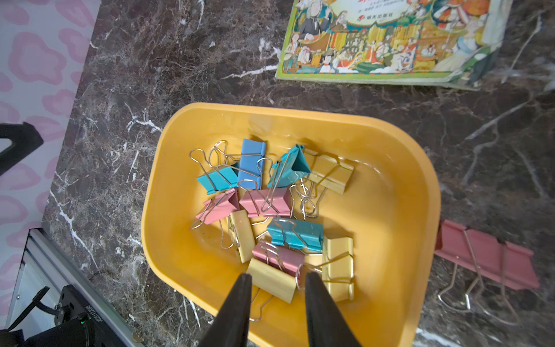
### Given that the yellow clip won't move, must the yellow storage box near [390, 168] go left or right to reach it?
A) right
B) left
B) left

### Are the fingertips left or right of the binder clips from this viewpoint?
A) left
B) right
B) right

### Does the yellow clip need to move down or up in the image so that it reaches the binder clips?
A) down
B) up
B) up

